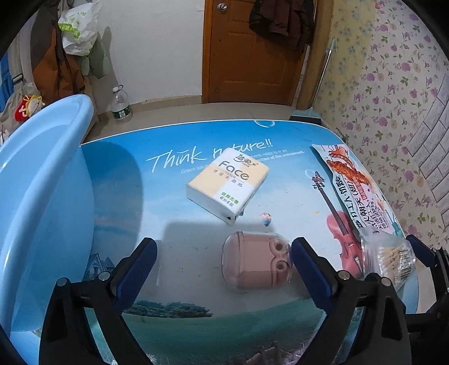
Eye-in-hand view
Q: Camera-frame coordinates of the tissue pack (x right, y up, z backward), in centimetres?
A: (0.3, 0.6, -13.8)
